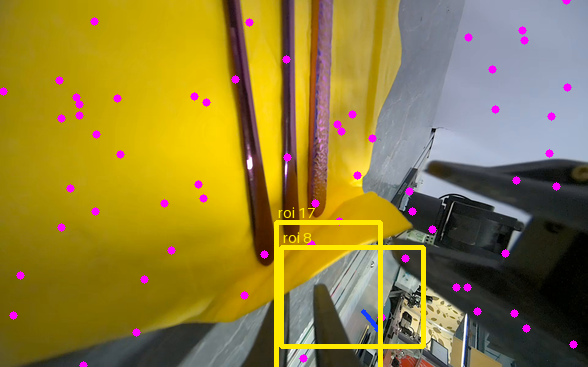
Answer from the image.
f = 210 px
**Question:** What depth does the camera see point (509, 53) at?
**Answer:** 438 millimetres

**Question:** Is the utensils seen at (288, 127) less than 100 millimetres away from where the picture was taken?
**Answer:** yes

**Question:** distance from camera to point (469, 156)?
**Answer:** 563 millimetres

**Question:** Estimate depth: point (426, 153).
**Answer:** 561 millimetres

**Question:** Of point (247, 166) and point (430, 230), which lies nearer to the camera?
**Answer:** point (247, 166)

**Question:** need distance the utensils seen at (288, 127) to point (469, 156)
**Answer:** 672 millimetres

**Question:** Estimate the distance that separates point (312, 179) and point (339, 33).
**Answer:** 67 millimetres

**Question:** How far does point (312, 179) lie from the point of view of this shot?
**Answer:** 112 millimetres

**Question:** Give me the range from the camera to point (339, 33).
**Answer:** 98 millimetres

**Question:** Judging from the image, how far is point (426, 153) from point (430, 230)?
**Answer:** 294 millimetres

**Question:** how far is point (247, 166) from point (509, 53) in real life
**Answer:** 642 millimetres

